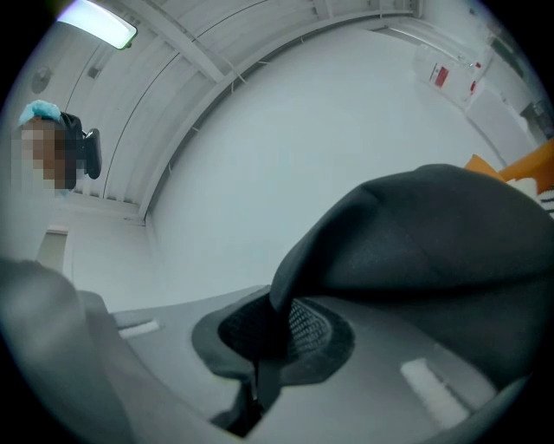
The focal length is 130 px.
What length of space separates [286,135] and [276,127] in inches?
4.33

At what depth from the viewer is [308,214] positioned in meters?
0.633

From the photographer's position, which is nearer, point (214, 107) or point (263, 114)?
point (263, 114)

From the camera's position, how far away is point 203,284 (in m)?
0.838

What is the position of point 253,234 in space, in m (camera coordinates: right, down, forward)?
(-0.148, 0.072, 0.734)

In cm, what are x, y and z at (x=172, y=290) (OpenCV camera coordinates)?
(-101.9, 65.1, 96.5)

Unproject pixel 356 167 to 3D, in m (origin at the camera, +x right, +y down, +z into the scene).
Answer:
(0.378, -0.266, 0.564)

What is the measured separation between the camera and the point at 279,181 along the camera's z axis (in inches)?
27.89

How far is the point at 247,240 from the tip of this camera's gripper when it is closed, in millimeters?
664

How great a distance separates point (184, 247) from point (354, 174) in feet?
4.281

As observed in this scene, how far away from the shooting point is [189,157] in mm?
1101

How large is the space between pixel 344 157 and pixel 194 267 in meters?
1.249

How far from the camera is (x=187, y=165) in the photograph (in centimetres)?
109.2

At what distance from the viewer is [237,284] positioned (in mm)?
738

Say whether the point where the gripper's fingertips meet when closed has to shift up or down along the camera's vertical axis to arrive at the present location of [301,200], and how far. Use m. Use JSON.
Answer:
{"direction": "up", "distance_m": 0.160}

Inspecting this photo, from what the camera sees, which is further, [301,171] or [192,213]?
[192,213]

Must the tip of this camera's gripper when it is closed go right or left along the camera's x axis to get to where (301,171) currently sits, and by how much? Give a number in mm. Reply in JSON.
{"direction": "right", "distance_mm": 126}

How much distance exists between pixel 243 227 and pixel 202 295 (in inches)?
25.09

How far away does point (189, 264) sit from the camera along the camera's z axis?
0.915m

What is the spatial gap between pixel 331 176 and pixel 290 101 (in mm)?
680

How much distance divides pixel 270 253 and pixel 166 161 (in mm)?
1489

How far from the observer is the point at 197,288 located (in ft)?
2.808

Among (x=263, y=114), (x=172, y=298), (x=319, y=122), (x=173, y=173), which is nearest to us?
(x=319, y=122)

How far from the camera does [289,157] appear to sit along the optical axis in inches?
27.58

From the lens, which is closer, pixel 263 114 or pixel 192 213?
pixel 263 114

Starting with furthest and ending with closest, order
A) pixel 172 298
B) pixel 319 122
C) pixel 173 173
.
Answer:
1. pixel 173 173
2. pixel 172 298
3. pixel 319 122

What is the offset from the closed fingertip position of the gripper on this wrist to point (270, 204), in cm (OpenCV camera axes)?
(-4.1, -15.0, 60.6)
